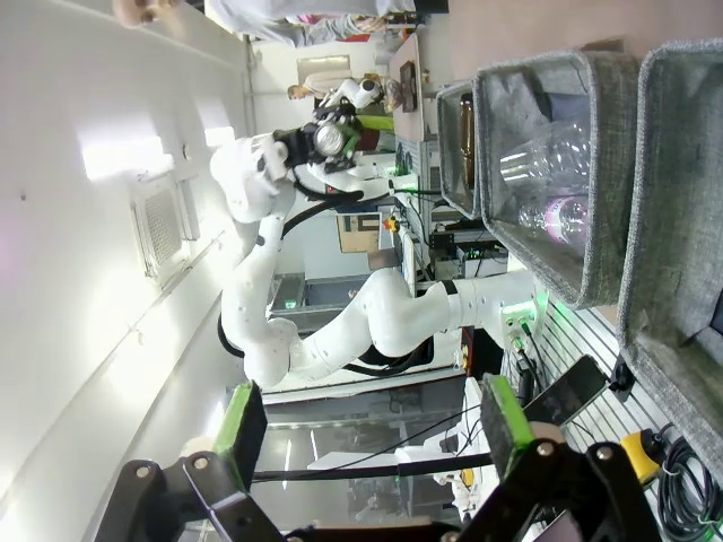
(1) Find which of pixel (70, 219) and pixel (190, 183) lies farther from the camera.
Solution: pixel (190, 183)
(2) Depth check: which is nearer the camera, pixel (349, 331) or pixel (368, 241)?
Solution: pixel (349, 331)
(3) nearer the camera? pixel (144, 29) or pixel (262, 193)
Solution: pixel (262, 193)
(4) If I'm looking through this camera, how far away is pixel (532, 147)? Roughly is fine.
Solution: roughly 0.5 metres
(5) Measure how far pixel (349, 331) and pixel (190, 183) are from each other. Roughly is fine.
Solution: roughly 2.9 metres
